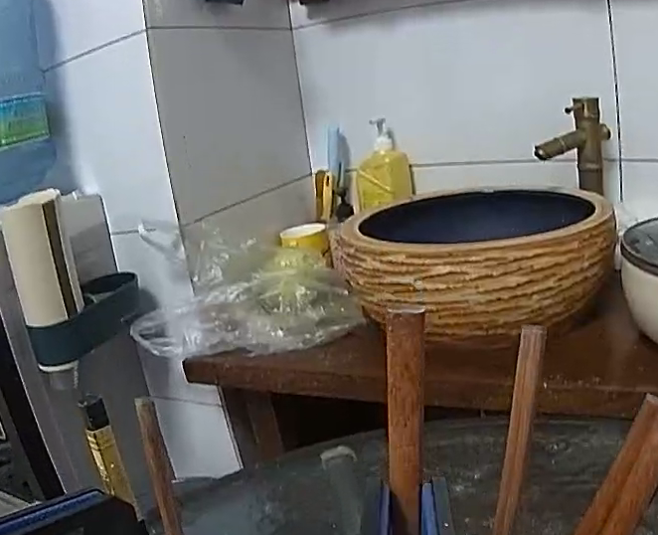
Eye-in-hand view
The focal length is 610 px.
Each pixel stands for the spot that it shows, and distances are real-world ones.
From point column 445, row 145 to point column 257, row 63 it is 37.0 cm.
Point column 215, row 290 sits 88.0 cm from the camera.
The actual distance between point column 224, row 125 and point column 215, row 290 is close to 28.4 cm.
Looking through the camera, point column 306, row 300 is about 86.1 cm away.
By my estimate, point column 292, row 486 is 54.4 cm from the camera.
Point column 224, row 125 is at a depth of 98.1 cm.
